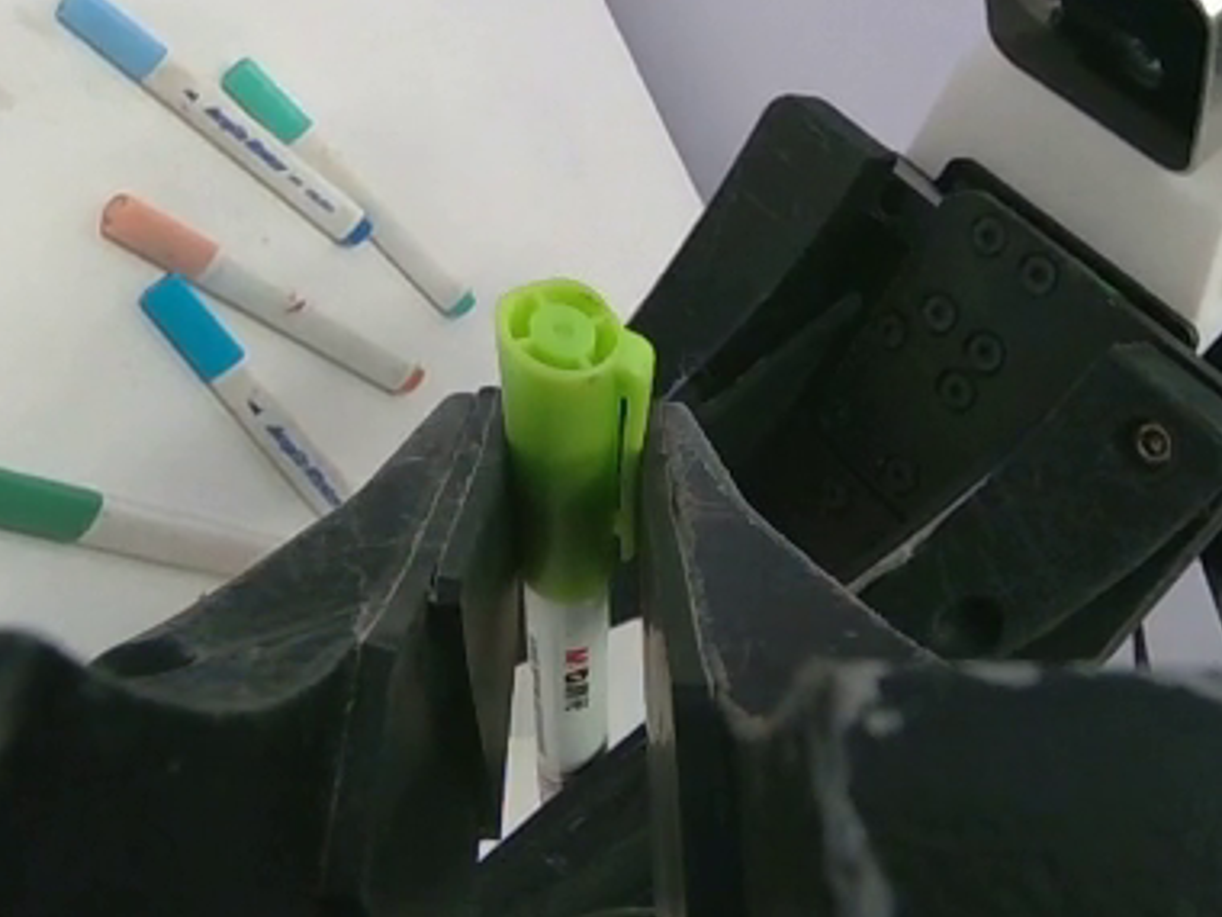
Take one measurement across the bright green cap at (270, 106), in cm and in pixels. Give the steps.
Physical size ~ 3.0 cm
Endpoints: (231, 67), (297, 133)
Size in the image = sqrt((297 - 231)**2 + (133 - 67)**2) = 93 px
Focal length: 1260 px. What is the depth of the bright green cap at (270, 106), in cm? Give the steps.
Depth = focal length * physical size / size in the image = 1260 * 3.0 / 93 = 40.6 cm
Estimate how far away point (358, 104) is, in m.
0.47
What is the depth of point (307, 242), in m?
0.42
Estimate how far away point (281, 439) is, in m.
0.36
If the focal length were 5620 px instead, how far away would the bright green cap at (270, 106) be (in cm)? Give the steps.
Depth = focal length * physical size / size in the image = 5620 * 3.0 / 93 = 181.3 cm
